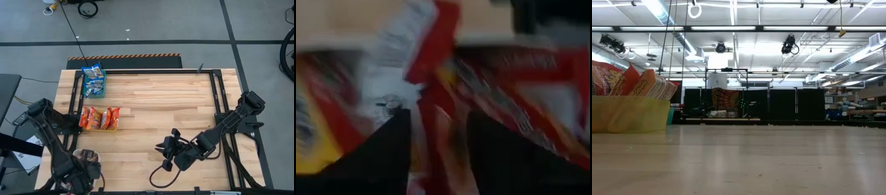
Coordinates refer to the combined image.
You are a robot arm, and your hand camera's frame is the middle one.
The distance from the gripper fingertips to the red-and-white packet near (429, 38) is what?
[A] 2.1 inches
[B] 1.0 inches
[A]
